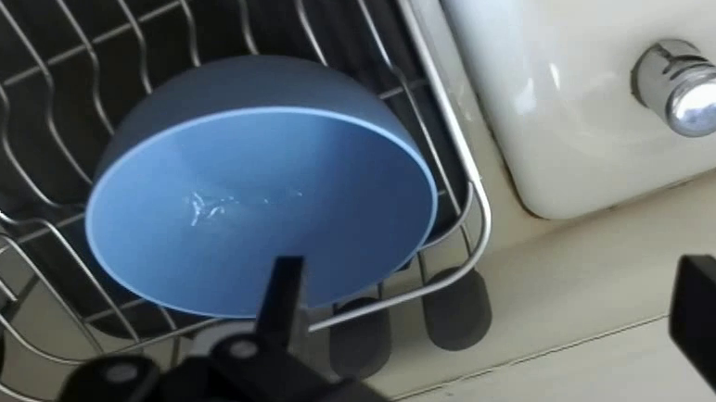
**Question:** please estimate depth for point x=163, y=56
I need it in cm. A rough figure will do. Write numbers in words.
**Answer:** Forty centimetres.

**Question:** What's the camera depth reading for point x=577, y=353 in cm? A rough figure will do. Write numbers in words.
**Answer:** Forty-five centimetres.

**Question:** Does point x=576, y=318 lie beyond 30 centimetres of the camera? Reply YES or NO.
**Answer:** YES.

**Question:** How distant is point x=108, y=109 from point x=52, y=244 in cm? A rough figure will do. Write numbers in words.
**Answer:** Eleven centimetres.

